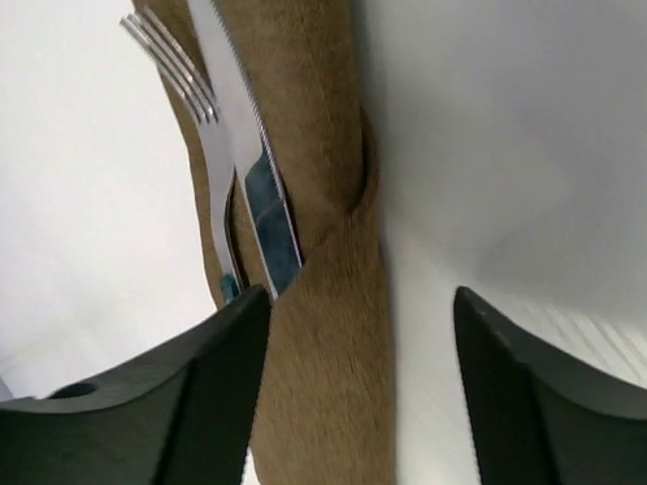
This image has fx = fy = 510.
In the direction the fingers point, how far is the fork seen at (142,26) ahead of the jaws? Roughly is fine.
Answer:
About 9cm along the axis.
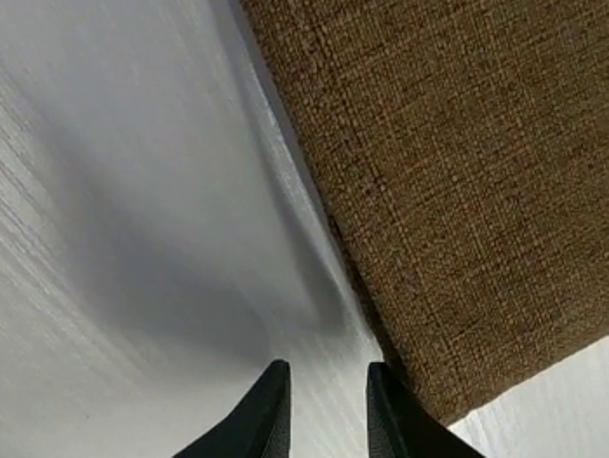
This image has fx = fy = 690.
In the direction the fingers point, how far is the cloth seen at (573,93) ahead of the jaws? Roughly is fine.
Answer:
About 3cm along the axis.
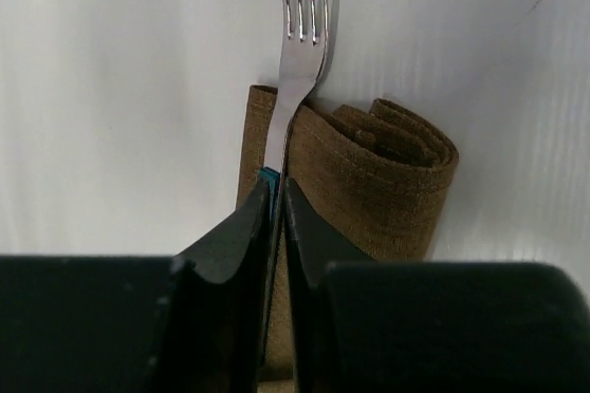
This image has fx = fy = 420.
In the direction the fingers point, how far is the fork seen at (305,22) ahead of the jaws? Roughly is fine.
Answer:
About 7cm along the axis.
